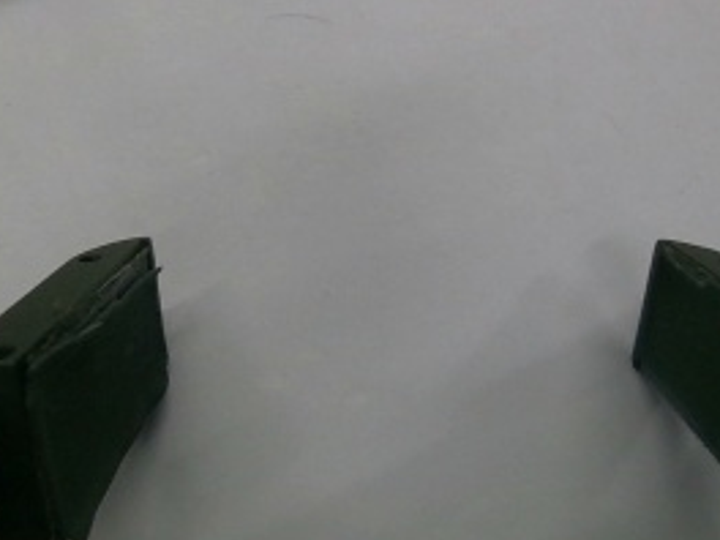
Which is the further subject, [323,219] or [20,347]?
[323,219]

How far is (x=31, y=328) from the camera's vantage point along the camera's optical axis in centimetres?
6.7

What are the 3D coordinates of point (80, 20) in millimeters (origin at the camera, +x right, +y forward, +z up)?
(-66, 140, 59)

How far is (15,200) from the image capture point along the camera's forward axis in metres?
0.12

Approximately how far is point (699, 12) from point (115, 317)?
15.1 cm

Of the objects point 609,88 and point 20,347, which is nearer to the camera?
point 20,347

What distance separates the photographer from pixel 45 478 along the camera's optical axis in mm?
64

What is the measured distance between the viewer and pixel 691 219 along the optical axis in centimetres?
12.0

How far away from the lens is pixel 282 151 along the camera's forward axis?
12.5 centimetres

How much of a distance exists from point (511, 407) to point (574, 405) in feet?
0.04

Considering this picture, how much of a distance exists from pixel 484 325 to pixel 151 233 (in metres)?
0.07

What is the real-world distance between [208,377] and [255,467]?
18 mm

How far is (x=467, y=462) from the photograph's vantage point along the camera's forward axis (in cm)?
9.9

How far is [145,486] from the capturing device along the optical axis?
3.81 inches

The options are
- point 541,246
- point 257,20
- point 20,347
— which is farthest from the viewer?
point 257,20

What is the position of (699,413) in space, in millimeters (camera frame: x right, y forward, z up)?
(48, 83, -20)

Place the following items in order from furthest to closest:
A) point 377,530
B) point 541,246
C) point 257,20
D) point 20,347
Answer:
point 257,20
point 541,246
point 377,530
point 20,347

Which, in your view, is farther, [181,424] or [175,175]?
[175,175]

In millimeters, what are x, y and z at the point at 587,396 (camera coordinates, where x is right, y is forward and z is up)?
(40, 104, -23)

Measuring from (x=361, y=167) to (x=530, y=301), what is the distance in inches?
1.72

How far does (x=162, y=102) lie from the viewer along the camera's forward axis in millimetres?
130

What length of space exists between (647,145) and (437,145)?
0.150 ft

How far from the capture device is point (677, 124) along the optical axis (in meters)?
0.13
